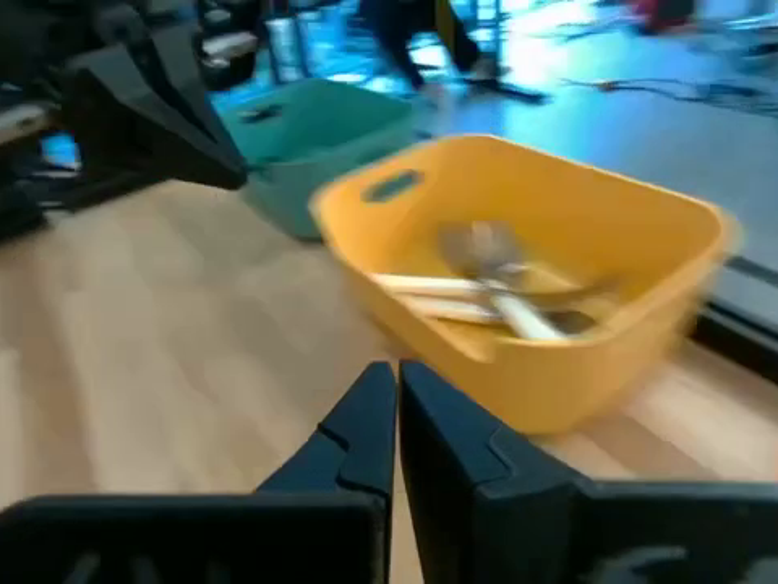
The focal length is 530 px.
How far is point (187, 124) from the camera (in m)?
0.230
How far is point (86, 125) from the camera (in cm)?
23.3
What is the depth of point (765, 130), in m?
2.220
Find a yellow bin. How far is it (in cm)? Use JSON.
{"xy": [602, 226], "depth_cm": 30.8}
